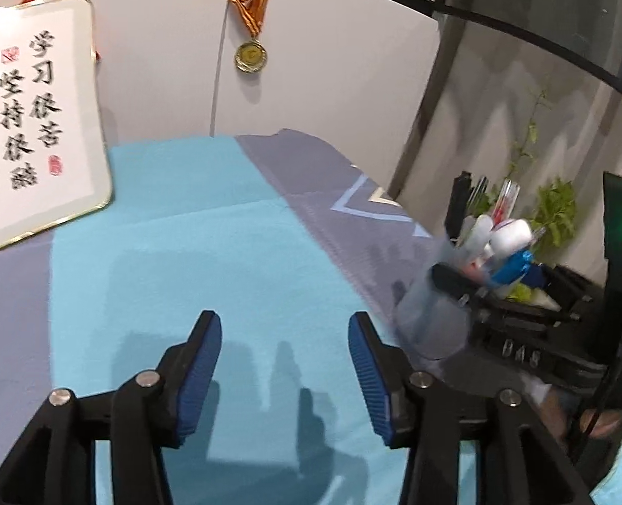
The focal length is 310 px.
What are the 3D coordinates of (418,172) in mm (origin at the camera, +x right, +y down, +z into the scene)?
(337, -245, 910)

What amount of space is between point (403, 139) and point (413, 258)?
1.979ft

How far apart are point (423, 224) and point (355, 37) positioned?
23.76 inches

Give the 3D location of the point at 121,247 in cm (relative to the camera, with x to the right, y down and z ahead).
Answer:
(-16.7, -0.3, 24.0)

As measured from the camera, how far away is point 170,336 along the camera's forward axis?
19.7cm

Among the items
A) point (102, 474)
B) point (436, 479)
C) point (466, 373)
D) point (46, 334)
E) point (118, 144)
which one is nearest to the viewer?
point (436, 479)

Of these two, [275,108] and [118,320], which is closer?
[118,320]

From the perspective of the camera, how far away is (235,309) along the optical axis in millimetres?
229

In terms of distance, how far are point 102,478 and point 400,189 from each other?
3.303ft

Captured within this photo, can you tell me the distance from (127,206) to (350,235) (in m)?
0.237

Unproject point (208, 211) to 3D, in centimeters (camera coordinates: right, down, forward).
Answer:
(-10.4, -4.1, 30.4)

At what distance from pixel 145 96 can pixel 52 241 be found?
39.0 centimetres

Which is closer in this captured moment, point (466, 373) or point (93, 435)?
point (93, 435)

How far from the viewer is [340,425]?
0.179m

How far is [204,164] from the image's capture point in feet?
1.216

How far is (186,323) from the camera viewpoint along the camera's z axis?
0.683 ft

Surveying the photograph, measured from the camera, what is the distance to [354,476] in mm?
153

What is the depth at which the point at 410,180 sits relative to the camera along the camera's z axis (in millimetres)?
941

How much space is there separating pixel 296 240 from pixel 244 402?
0.169 m

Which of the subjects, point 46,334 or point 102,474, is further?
point 46,334

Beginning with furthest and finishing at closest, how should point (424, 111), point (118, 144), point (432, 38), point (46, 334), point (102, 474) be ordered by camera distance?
1. point (424, 111)
2. point (432, 38)
3. point (118, 144)
4. point (46, 334)
5. point (102, 474)

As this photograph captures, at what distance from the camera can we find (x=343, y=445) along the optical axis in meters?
0.169

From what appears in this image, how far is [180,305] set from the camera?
21.8cm
